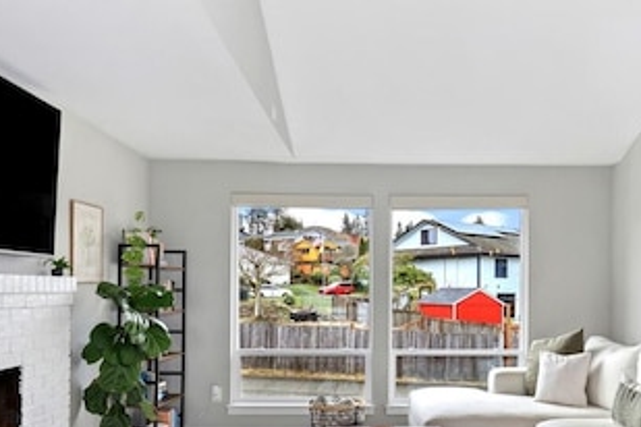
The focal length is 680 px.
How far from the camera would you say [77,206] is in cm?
445

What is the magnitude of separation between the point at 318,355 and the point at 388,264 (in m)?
0.97

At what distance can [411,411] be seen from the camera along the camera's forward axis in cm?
478

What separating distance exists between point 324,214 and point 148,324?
1.88m

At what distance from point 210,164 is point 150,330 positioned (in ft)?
5.75

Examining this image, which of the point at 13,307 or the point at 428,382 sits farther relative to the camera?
the point at 428,382

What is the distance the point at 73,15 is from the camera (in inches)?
115

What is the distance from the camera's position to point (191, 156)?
18.4 ft

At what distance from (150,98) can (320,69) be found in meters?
1.03

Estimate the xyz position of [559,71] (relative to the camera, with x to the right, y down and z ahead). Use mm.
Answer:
(1489, -875, 4218)

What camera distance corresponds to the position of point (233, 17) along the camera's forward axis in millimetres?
3319

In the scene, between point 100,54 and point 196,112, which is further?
point 196,112

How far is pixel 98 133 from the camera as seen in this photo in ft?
15.8

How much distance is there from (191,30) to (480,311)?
3.59 m

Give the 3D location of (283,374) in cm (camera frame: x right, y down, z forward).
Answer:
(-30, 136, 567)

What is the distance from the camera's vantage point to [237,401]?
5.60 meters

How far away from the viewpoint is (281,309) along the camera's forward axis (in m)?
5.73

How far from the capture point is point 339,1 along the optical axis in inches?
146

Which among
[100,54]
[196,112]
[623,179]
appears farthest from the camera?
[623,179]

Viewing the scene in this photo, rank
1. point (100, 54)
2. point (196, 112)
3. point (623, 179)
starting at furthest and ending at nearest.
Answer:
point (623, 179) > point (196, 112) > point (100, 54)

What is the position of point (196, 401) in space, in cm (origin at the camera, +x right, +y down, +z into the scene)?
(-101, 155, 558)

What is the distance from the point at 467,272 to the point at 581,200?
3.68ft

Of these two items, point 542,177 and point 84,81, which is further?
point 542,177
